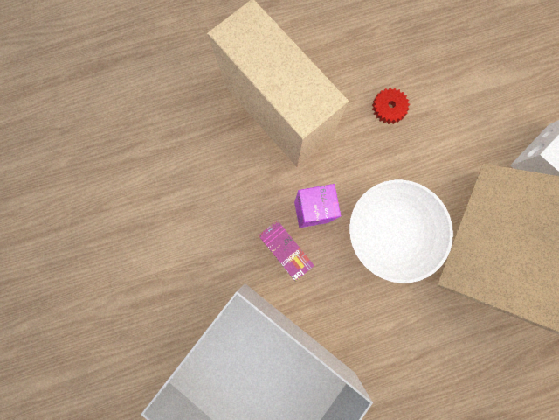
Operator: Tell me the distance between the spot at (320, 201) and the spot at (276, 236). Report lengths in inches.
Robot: 2.3 inches
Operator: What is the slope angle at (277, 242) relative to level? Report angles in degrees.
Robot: 0 degrees
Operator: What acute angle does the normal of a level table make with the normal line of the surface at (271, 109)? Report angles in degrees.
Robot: 89 degrees
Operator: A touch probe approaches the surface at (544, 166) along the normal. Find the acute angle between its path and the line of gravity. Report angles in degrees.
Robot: 89 degrees
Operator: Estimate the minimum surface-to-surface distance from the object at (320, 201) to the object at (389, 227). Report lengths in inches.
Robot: 0.8 inches
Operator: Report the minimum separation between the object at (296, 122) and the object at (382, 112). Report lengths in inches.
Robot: 2.5 inches
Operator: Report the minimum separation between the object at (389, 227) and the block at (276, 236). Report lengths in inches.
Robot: 2.0 inches
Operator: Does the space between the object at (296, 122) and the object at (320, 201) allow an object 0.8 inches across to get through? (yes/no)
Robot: yes
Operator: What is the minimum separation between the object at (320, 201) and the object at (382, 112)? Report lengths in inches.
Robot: 4.9 inches
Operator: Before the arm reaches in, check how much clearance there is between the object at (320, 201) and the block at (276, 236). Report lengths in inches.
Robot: 0.7 inches
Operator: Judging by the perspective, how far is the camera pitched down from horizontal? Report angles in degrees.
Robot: 83 degrees
